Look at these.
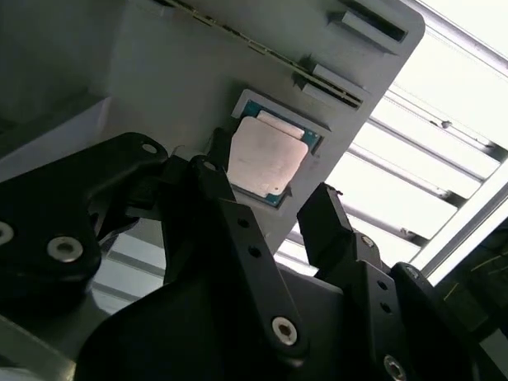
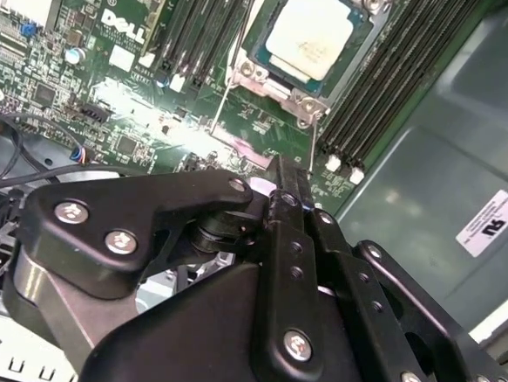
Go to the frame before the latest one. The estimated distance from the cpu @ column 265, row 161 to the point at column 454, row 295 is 1.533m.
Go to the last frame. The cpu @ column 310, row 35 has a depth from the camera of 0.210m.
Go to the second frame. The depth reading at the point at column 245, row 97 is 0.234m.
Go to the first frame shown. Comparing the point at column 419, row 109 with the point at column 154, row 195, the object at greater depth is the point at column 419, row 109.
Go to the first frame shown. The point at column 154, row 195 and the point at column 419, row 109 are 0.173m apart.
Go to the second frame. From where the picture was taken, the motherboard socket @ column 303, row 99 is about 0.231m away.
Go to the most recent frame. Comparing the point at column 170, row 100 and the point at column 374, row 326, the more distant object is the point at column 170, row 100.
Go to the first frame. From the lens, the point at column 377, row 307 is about 0.082m away.
